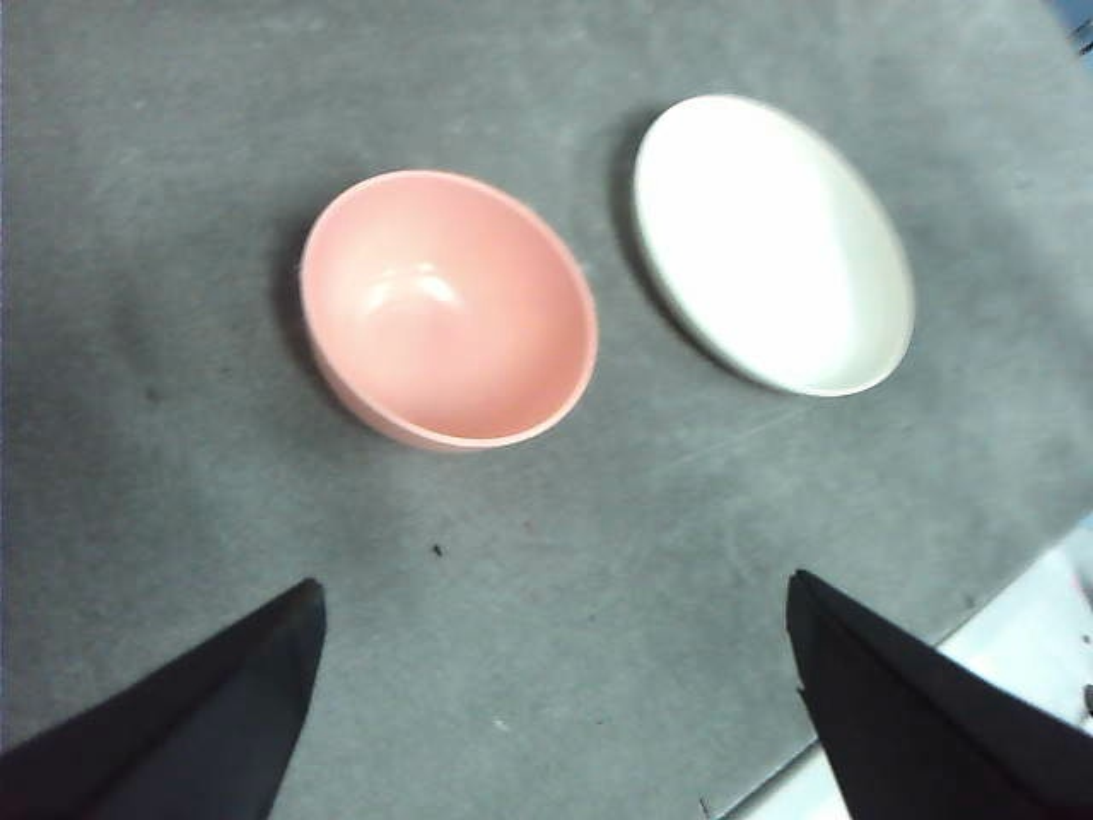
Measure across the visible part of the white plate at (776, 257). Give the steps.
Physical size ≈ 20.3 cm
Edge pixels: (650, 128), (892, 370)
Size in pixels = √((892 − 650)² + (370 − 128)²) = 342 px
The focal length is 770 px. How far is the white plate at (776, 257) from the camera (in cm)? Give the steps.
Depth = focal length × physical size / size in pixels = 770 × 20.3 / 342 = 45.7 cm
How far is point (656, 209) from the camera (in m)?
0.44
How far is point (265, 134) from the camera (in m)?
0.36
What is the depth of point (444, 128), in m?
0.41
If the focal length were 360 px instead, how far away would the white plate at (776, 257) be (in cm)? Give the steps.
Depth = focal length × physical size / size in pixels = 360 × 20.3 / 342 = 21.4 cm
